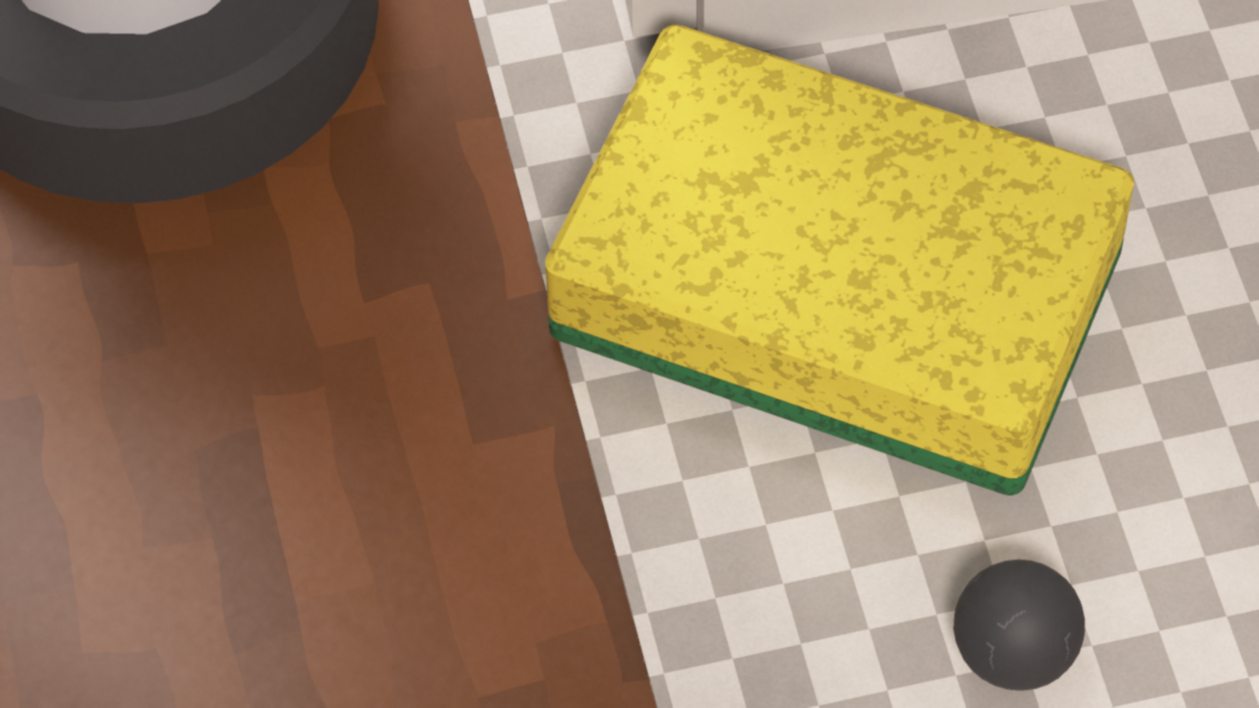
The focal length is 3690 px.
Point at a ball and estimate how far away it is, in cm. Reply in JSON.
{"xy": [1019, 624], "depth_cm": 69.8}
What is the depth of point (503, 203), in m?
0.783
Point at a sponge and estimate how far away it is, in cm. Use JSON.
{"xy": [839, 257], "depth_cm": 73.8}
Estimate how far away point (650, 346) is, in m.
0.747
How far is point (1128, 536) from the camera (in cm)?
73.5
